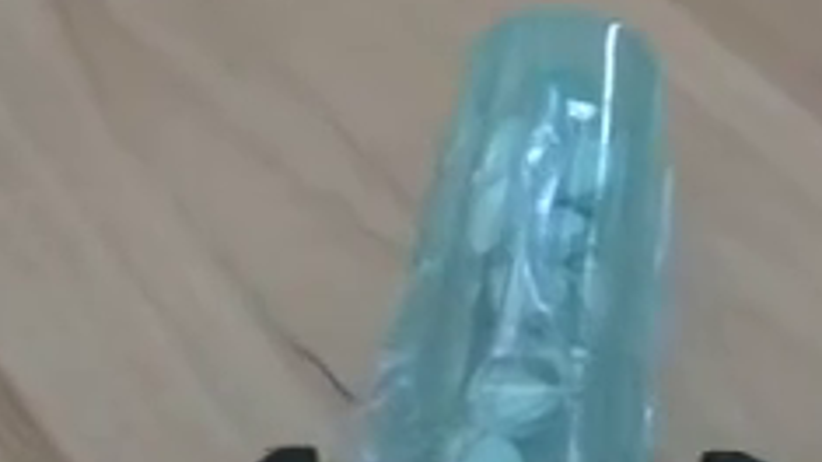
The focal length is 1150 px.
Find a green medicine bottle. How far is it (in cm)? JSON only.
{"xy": [519, 334], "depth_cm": 9.9}
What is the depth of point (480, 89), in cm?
12.9
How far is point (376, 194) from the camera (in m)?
0.13
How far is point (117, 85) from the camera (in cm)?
13.8
